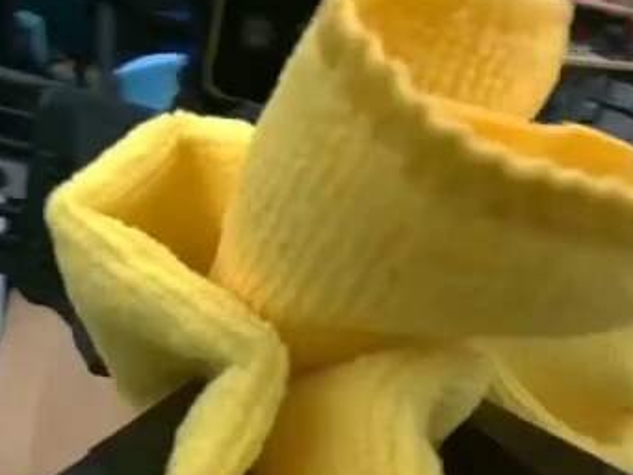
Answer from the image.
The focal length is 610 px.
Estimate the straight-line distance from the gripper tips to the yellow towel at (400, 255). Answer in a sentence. The distance separating the yellow towel at (400, 255) from the fingertips is 4.7 centimetres.
